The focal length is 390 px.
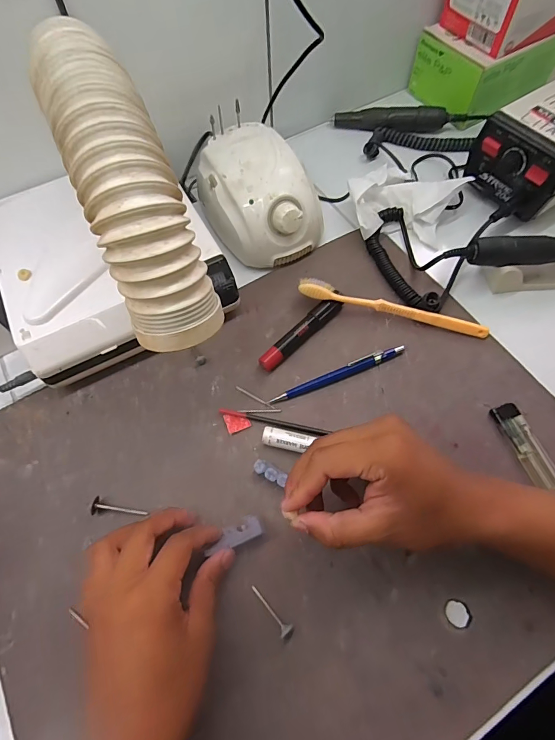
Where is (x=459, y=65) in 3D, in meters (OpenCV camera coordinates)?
(0.223, -0.373, 0.481)

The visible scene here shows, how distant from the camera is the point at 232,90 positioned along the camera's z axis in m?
0.467

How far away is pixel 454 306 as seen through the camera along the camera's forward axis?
0.399m

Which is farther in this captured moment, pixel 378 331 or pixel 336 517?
pixel 378 331

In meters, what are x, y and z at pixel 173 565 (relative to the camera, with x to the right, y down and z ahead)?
(-0.065, 0.122, 0.245)

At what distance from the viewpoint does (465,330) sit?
37.8 centimetres

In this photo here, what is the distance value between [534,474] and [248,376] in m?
0.255

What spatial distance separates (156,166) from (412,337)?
0.270 metres

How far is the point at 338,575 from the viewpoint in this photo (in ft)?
0.971

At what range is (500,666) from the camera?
270 mm

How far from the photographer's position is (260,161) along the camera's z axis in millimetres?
391

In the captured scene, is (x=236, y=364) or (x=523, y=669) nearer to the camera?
(x=523, y=669)

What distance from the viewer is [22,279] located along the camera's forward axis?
34.9 cm

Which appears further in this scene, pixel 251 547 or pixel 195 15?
pixel 195 15

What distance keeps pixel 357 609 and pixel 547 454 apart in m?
0.198

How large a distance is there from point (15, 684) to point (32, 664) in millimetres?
14

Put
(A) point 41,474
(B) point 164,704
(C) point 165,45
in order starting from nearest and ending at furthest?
(B) point 164,704
(A) point 41,474
(C) point 165,45

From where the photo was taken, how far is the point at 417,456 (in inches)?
9.06

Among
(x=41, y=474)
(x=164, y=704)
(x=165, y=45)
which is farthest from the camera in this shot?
(x=165, y=45)

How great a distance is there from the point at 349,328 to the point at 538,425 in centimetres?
18.5

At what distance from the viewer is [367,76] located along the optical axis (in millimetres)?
599

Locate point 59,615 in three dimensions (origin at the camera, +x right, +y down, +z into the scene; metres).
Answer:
(-0.160, 0.181, 0.288)

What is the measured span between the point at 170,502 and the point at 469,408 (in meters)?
0.271
